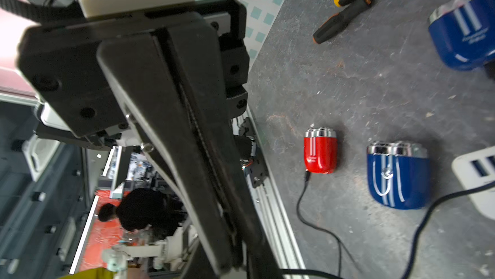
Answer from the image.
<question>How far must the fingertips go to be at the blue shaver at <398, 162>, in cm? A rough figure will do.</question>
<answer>22 cm</answer>
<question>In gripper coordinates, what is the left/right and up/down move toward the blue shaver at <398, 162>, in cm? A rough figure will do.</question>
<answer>right by 18 cm, then down by 5 cm</answer>
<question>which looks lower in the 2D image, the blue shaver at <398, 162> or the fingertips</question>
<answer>the fingertips</answer>
